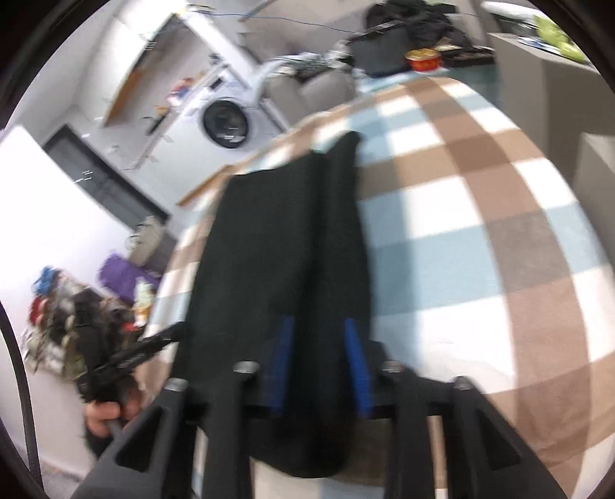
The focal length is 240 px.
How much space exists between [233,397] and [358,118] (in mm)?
461

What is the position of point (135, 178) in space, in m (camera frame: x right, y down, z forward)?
(-2.428, -1.153, 2.290)

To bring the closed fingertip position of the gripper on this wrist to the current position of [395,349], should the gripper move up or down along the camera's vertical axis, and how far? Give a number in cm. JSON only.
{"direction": "down", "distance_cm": 2.3}

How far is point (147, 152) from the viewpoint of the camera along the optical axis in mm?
2080

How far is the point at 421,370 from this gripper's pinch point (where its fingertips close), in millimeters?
77

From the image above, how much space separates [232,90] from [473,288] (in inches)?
82.53

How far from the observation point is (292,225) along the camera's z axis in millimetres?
201

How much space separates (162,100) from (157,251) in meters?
2.090

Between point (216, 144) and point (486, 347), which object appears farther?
point (216, 144)

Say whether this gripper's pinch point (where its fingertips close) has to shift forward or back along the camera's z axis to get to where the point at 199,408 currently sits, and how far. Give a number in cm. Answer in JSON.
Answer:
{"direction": "back", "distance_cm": 7.4}

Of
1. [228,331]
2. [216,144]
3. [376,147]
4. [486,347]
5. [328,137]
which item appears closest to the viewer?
[486,347]

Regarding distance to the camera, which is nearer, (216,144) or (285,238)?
(285,238)

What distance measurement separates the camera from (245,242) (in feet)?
0.757

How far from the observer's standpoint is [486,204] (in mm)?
165

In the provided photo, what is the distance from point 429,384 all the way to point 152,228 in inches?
73.51

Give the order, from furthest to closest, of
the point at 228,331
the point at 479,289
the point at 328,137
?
the point at 328,137, the point at 228,331, the point at 479,289

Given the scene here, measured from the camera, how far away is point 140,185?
7.828 feet

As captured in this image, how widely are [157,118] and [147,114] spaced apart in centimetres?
18.4

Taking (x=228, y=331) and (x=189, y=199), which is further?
(x=189, y=199)

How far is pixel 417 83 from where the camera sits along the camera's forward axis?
0.353 m

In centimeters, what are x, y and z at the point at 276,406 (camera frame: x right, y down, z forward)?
(-1.1, 4.0, 5.7)

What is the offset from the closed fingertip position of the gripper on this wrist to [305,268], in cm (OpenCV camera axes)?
(-0.9, -3.4, 3.9)

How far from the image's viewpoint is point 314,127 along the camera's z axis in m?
0.456

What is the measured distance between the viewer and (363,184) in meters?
0.265

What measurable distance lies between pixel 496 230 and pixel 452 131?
170mm

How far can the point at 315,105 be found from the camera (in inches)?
52.98

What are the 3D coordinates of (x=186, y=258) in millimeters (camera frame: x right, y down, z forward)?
(-285, -15, 457)
